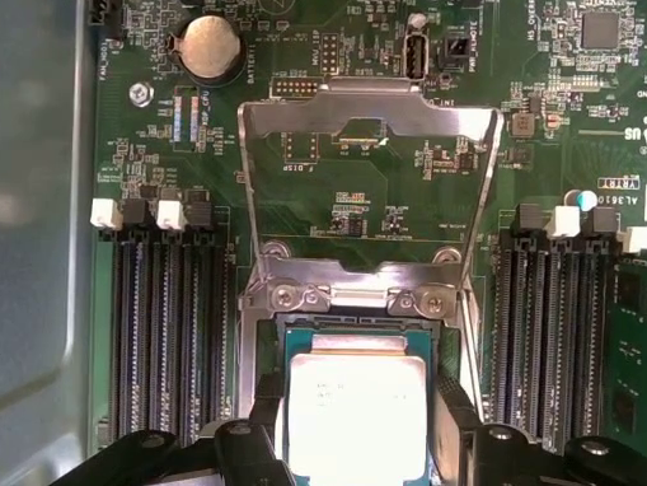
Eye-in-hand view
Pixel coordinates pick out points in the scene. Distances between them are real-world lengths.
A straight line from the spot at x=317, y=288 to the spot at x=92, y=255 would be 75 mm long.
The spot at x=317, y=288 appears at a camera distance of 162 mm.
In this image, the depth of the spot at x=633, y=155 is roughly 156 mm.
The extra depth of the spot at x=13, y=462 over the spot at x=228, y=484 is 51 mm.
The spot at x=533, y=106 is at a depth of 157 mm.
